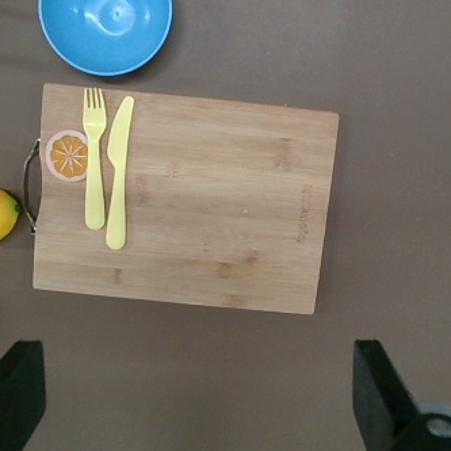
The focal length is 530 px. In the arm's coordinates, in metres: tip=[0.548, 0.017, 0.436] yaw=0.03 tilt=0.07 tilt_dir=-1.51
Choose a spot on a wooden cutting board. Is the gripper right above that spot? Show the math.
Wooden cutting board: pixel (226, 178)
Where the gripper would land: (223, 148)
Gap right in the picture ≈ 0.003 m
Gap up in the picture ≈ -0.033 m
Picture right, in the arm's axes = (cos(yaw), sin(yaw)) = (cos(0.03), sin(0.03)) = (1.000, 0.030)
Picture up, in the arm's axes = (-sin(yaw), cos(yaw)) = (-0.030, 1.000)
Move = gap right · picture right + gap up · picture up = 0.003 · (1.000, 0.030) + (-0.033) · (-0.030, 1.000) = (0.004, -0.033) m
Goal = tip + move = (0.548, 0.017) + (0.004, -0.033) = (0.552, -0.016) m
Distance to move = √(0.004² + (-0.033)²) = 0.033 m
Lined up (within 0.02 m)? 0.033 ≥ 0.02, so no
